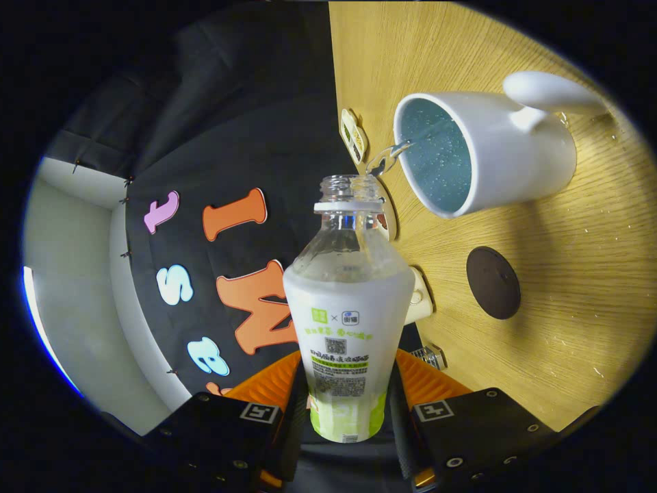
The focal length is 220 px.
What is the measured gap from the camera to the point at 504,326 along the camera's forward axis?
0.686 feet

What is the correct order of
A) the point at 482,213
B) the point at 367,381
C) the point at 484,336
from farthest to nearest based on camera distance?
the point at 484,336 → the point at 482,213 → the point at 367,381

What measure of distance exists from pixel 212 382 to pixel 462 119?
123.0 centimetres

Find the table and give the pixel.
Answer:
[575, 329]

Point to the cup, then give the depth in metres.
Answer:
[486,154], 0.063 metres

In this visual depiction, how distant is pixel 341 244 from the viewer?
0.305 feet

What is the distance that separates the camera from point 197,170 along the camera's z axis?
0.853 meters

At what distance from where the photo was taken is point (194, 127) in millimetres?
902

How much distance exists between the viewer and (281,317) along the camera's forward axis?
719 mm

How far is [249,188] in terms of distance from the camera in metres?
0.795

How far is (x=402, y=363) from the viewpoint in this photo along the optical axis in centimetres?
10.9

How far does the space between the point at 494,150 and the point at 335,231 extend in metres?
0.079

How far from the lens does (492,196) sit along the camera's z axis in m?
0.079

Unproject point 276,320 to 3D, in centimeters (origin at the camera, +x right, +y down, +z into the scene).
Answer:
(-18.2, 28.7, 72.1)

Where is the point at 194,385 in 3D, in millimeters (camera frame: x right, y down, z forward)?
(-752, 828, 805)

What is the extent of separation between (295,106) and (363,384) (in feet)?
3.595

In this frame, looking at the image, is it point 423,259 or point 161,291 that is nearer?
point 423,259

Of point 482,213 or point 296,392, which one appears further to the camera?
point 482,213

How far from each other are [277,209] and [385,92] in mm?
562

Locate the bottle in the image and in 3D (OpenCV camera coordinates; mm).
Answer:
(345, 322), at (6, 33, 81)
